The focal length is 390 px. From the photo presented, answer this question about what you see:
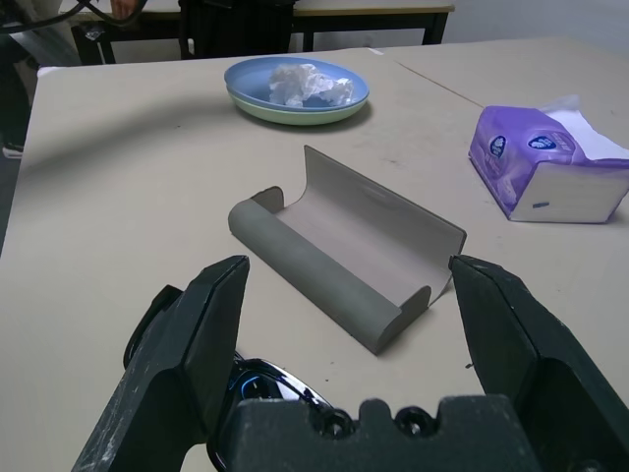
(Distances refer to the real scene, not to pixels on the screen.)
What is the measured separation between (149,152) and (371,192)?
238mm

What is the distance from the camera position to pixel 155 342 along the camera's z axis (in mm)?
82

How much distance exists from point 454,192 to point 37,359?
352 millimetres

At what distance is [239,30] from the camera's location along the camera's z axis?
0.951 metres

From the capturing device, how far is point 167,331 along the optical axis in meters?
0.085

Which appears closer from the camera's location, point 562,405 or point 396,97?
point 562,405

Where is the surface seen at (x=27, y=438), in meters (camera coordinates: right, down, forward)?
(-0.129, 0.094, 0.177)

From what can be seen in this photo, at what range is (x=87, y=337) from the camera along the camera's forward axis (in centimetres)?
22.1

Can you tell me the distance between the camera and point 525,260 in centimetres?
30.6

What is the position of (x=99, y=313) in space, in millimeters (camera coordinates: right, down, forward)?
(-127, 48, 235)

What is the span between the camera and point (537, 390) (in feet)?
0.263

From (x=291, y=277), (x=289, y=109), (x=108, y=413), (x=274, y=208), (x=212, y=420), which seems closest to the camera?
(x=108, y=413)

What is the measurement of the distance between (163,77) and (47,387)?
0.497 meters

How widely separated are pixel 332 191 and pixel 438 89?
397 mm

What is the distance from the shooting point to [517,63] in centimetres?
77.7

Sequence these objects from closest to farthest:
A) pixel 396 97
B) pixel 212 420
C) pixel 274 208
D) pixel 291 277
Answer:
pixel 212 420 < pixel 291 277 < pixel 274 208 < pixel 396 97

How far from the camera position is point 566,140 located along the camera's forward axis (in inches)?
12.99

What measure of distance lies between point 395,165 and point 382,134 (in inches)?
3.04

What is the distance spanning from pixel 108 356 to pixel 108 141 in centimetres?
27.7

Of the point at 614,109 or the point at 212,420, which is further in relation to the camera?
the point at 614,109

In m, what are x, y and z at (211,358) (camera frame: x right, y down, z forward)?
(-0.023, 0.029, 0.091)

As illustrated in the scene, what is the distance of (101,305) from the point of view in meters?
0.240

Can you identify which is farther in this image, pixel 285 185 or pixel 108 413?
pixel 285 185
